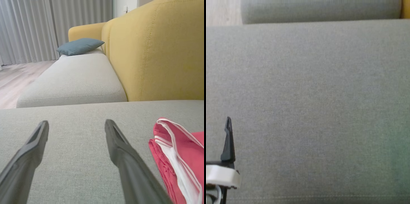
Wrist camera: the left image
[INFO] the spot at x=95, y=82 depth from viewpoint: 0.720 m.
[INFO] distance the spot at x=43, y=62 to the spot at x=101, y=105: 3.404 m.
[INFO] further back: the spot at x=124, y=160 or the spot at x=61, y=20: The spot at x=61, y=20.
